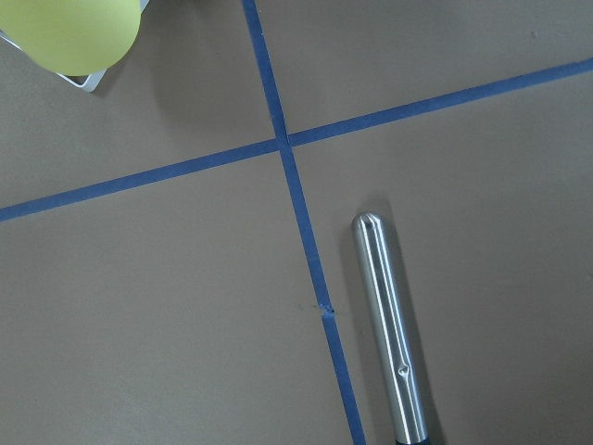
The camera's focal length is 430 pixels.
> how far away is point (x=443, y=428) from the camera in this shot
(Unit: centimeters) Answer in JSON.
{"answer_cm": 34.3}
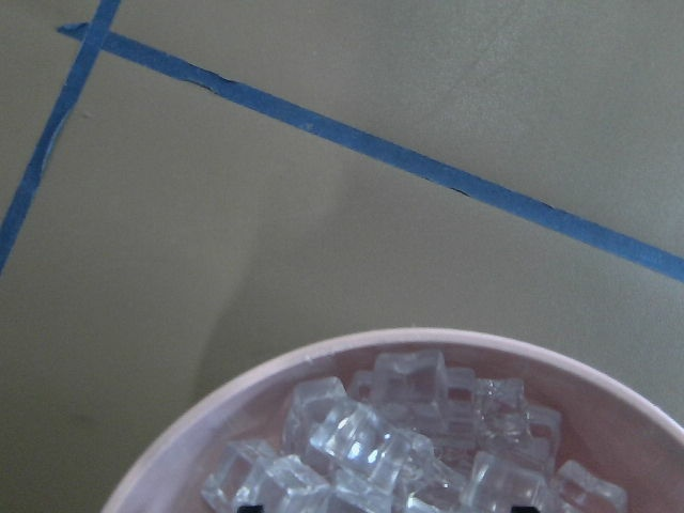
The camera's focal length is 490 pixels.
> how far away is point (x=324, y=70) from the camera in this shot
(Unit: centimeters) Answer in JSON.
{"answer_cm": 23.4}
